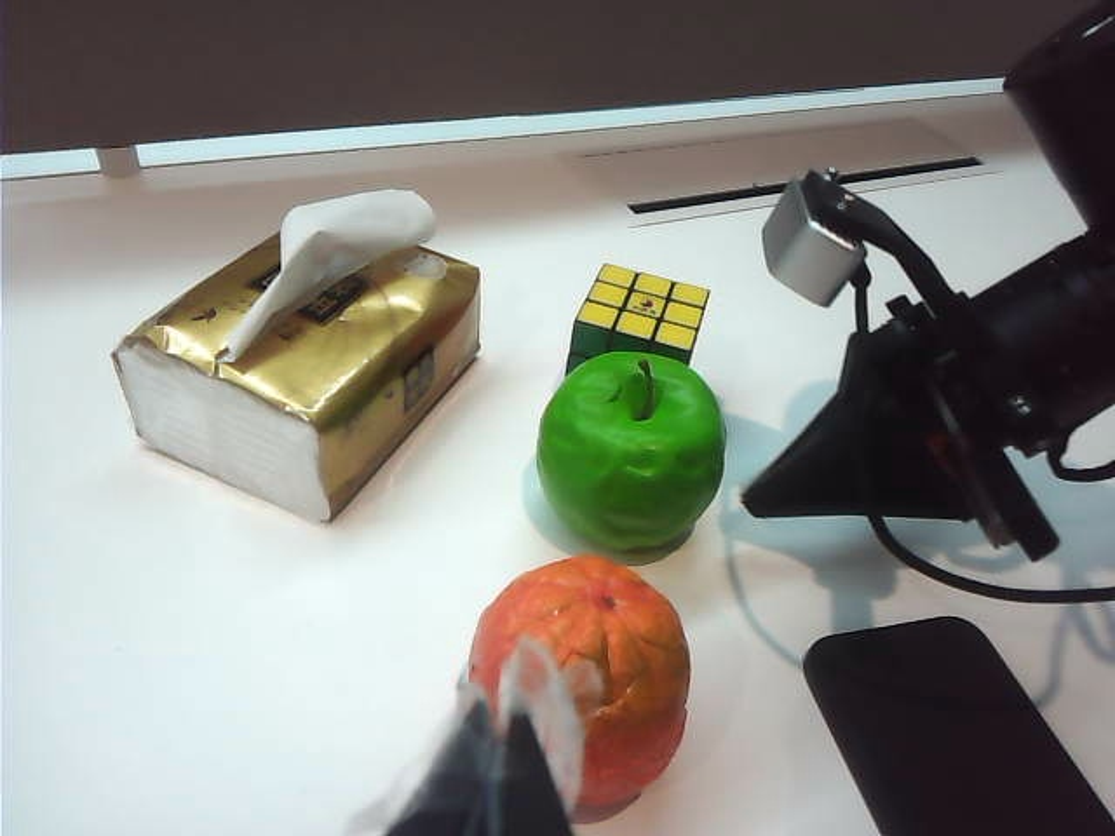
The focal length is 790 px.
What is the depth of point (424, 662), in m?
0.29
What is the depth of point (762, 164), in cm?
66.0
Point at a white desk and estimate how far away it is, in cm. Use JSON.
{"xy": [208, 629], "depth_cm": 29.3}
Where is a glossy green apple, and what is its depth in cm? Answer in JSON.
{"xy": [633, 450], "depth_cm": 29.6}
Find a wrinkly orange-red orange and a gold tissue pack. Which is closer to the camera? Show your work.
Wrinkly orange-red orange: at (584, 669), depth ≈ 22.4 cm
Gold tissue pack: at (305, 373), depth ≈ 31.3 cm
Depths: 22.4 < 31.3
Answer: wrinkly orange-red orange
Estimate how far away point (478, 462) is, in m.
0.37
